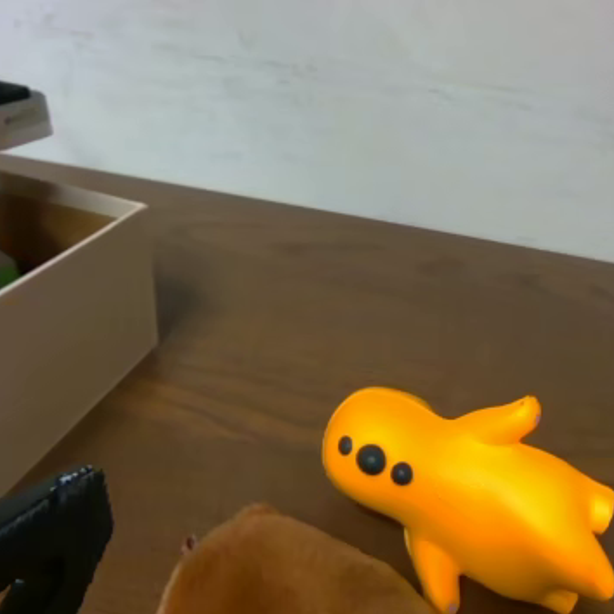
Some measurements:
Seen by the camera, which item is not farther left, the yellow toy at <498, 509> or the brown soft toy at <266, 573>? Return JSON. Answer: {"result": "the yellow toy"}
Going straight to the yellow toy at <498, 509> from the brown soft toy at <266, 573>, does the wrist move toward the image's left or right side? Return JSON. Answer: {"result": "right"}
